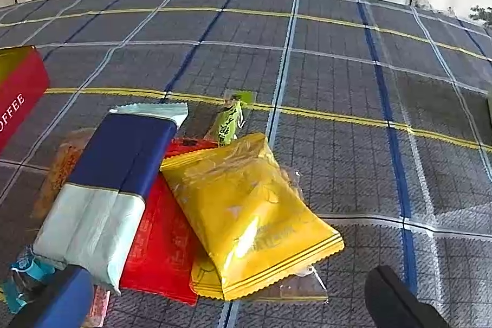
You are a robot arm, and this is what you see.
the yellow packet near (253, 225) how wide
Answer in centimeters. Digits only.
5.7

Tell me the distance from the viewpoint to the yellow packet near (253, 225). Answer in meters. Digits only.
0.166

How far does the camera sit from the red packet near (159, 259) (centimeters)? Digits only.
16.6

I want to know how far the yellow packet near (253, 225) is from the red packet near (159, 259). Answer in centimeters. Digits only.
5.1

